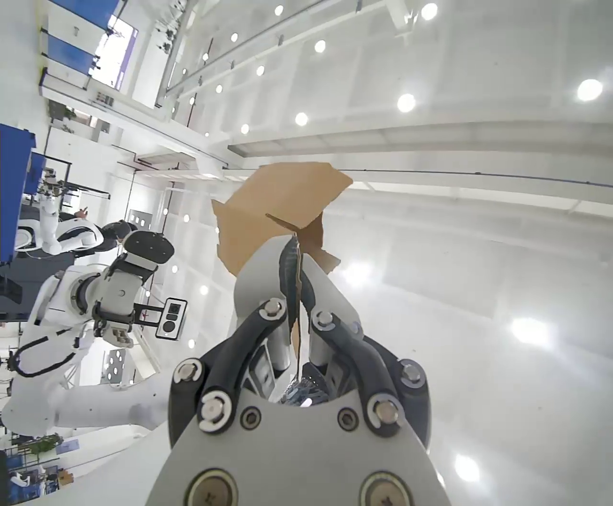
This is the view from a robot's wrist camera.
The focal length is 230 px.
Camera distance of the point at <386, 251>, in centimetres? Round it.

503 centimetres

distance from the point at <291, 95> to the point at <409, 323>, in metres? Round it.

5.56 metres

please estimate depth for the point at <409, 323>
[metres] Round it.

4.57 metres

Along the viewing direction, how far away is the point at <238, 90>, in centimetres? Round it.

602 centimetres

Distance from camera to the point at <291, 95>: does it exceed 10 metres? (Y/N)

N

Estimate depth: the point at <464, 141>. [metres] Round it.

3.85 metres

